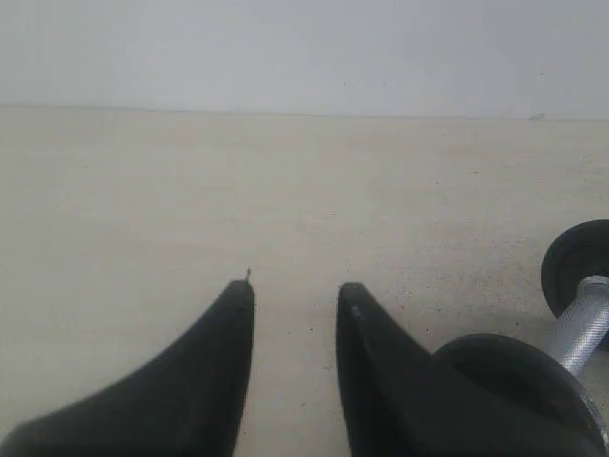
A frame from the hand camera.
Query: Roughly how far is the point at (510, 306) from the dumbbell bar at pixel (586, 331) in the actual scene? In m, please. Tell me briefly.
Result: The distance is about 0.085 m.
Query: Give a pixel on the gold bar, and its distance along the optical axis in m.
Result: I don't see any gold bar in this image.
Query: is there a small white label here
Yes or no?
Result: No.
